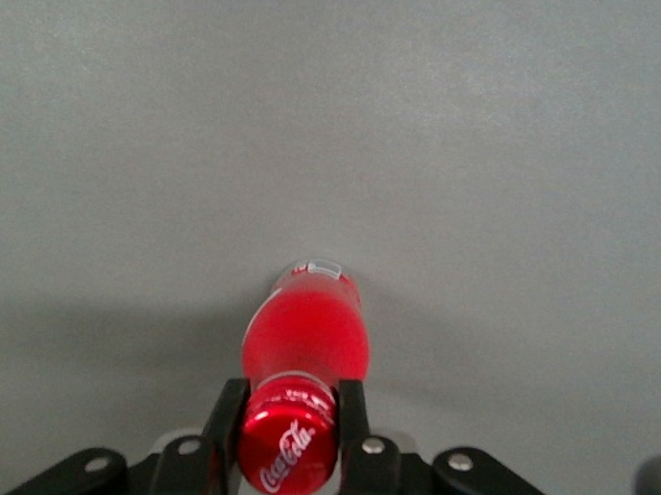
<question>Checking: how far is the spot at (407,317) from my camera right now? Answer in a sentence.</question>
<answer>The depth of the spot at (407,317) is 0.315 m.</answer>
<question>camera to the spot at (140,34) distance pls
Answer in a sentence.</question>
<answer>Relative to the camera, the spot at (140,34) sits at a depth of 0.295 m.</answer>
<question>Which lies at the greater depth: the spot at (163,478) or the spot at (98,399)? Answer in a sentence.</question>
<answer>Comparing the spot at (98,399) and the spot at (163,478), the more distant object is the spot at (98,399).</answer>
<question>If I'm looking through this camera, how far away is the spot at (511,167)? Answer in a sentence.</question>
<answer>From the look of it, the spot at (511,167) is 0.307 m from the camera.</answer>
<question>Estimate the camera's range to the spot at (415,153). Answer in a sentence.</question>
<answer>Relative to the camera, the spot at (415,153) sits at a depth of 0.305 m.</answer>
